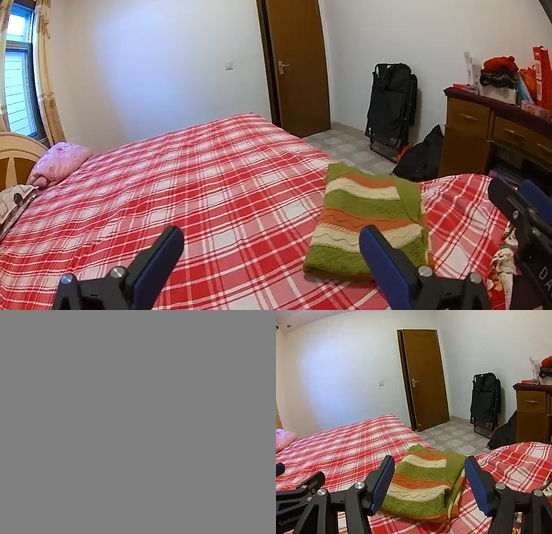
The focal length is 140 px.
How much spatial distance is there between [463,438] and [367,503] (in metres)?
2.105

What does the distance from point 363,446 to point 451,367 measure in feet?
7.948

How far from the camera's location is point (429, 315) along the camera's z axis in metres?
2.440

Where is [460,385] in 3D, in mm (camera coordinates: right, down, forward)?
(873, -694, 2451)

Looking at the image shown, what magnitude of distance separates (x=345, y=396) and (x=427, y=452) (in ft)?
7.369

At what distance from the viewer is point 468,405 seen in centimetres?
239.5

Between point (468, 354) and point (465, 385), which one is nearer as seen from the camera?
point (468, 354)

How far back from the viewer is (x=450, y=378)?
105.27 inches

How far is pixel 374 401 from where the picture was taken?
2.451 meters

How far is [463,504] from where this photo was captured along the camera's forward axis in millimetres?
263

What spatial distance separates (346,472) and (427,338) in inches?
110.04

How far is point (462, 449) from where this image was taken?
1.701 m

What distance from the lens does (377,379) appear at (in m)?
2.407

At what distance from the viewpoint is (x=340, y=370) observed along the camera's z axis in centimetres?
212.1

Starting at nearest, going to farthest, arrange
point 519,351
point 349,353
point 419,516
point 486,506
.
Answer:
point 486,506
point 419,516
point 519,351
point 349,353

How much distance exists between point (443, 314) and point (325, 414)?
3038 millimetres

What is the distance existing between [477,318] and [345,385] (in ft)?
8.055

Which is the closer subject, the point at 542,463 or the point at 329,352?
the point at 542,463

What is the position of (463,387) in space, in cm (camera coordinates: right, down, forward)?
(91.2, -64.1, 238.7)

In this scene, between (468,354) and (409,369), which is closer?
(468,354)

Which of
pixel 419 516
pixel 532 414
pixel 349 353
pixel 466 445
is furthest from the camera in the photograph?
pixel 349 353

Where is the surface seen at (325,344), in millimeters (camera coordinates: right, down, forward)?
(-1701, -1412, 1892)

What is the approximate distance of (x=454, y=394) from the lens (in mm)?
2723
